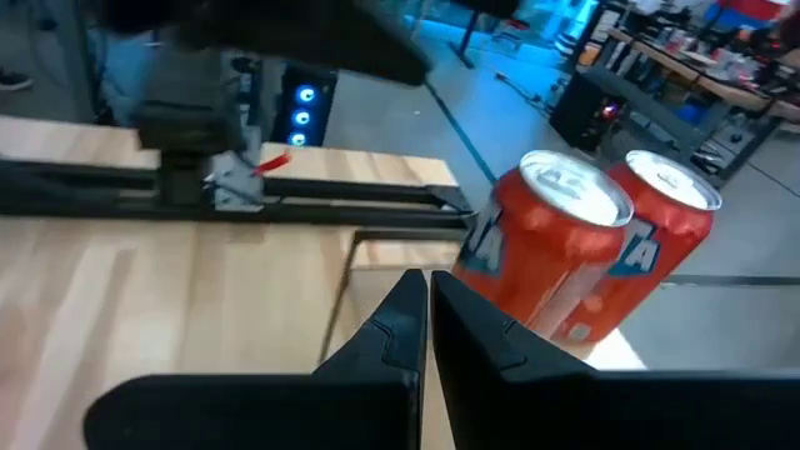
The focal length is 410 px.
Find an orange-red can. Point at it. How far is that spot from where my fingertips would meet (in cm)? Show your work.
Where the fingertips would meet: at (436, 290), depth ≈ 10.9 cm
Orange-red can: at (543, 244), depth ≈ 17.3 cm
Forward = object depth − fingertip depth = 17.3 − 10.9 = 6.4 cm
Right of the fingertips ≈ 5.2 cm
Down from the fingertips ≈ -0.8 cm
Distance = √(forward² + right² + down²) = √(6.4² + 5.2² + (-0.8)²) = 8.3 cm
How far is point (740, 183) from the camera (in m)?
3.618
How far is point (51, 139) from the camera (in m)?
0.500
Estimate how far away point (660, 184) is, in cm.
21.8
